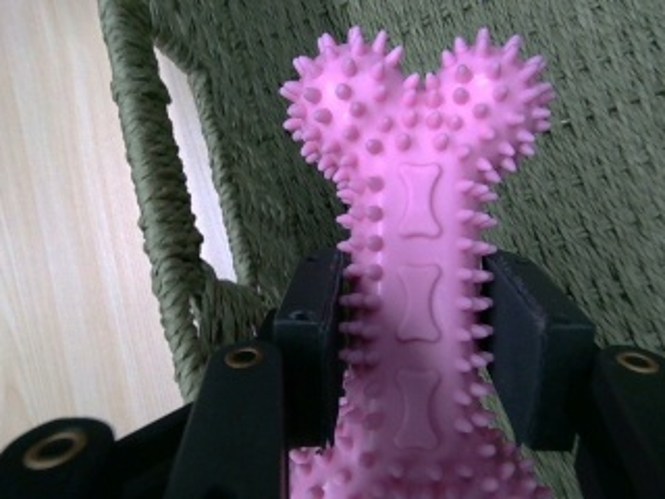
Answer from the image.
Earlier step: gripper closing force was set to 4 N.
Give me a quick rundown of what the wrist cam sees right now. A pink, spiky rubber toy sits between two black gripper jaws. Behind it is a green woven surface with a thick wrapped rim. Pale wood-look flooring or tabletop shows on the left.
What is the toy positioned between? the two black gripper jaws
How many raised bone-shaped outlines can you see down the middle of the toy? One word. Three
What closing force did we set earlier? 4 N
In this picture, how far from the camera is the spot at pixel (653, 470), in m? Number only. 0.045
